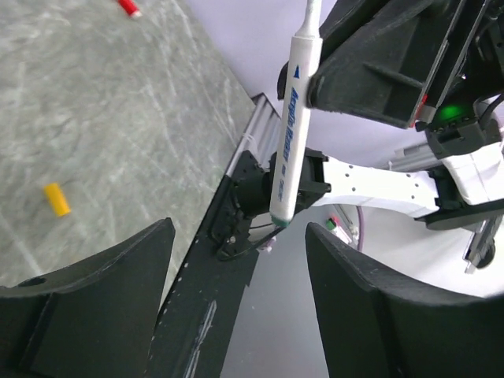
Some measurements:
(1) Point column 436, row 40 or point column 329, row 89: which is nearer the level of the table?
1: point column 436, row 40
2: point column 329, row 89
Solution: 2
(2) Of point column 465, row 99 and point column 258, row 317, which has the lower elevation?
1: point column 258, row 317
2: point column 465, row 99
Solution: 1
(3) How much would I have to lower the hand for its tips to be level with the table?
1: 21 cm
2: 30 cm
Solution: 1
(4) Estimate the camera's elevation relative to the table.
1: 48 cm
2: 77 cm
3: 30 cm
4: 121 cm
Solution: 3
